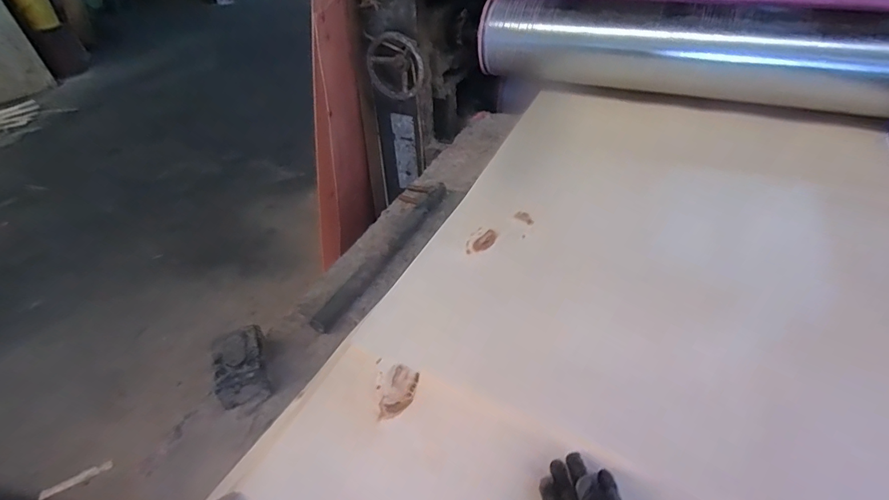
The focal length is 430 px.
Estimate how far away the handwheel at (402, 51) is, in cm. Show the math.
Edge pixels: (395, 31), (395, 100)
Physical span ≈ 17.9 cm
Apparent span = 100 - 31 = 69 px
Distance = focal length × physical span / apparent span = 430 × 17.9 / 69 = 111.6 cm
